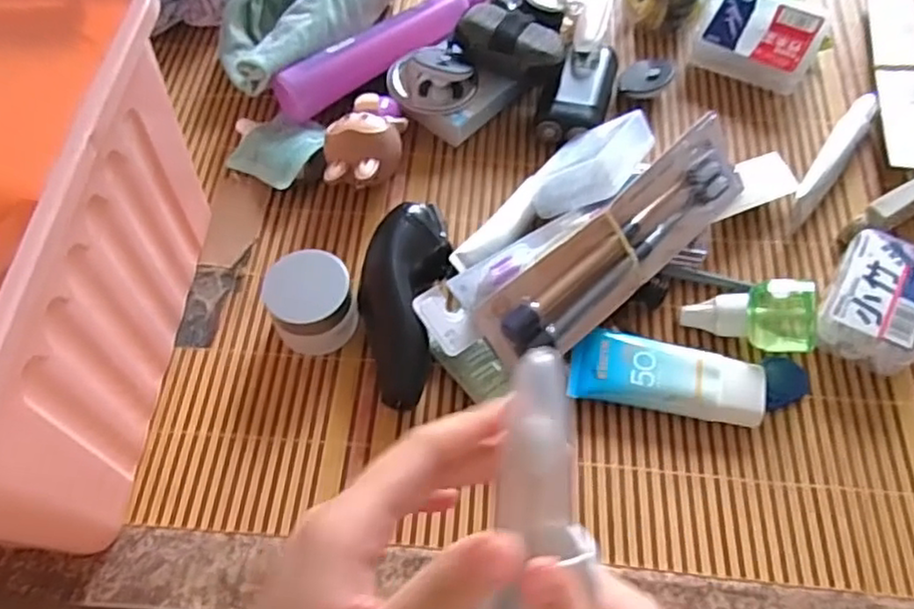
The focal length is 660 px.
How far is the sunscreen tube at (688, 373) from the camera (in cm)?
41.4
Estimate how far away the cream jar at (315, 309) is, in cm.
42.5
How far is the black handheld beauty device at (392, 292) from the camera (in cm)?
42.3
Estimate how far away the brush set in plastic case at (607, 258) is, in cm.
42.3
